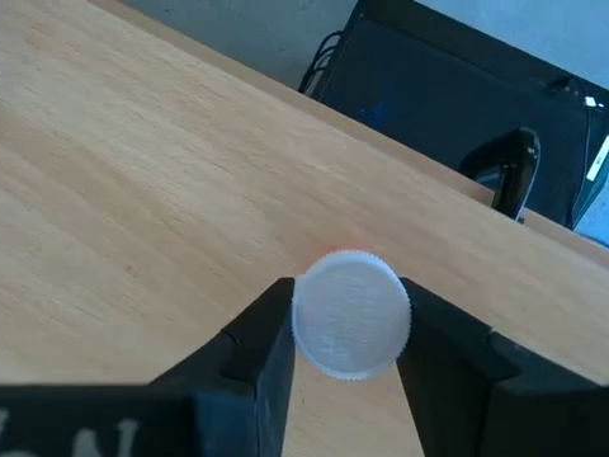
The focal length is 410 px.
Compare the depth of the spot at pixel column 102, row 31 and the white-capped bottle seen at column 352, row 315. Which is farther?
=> The spot at pixel column 102, row 31
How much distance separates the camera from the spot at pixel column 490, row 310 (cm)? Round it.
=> 15 cm
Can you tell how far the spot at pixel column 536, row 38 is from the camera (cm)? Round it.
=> 103 cm
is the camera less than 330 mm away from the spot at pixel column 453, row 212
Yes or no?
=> Yes
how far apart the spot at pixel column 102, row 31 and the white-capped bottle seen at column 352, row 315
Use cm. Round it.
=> 14 cm
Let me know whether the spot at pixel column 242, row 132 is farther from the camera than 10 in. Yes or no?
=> No
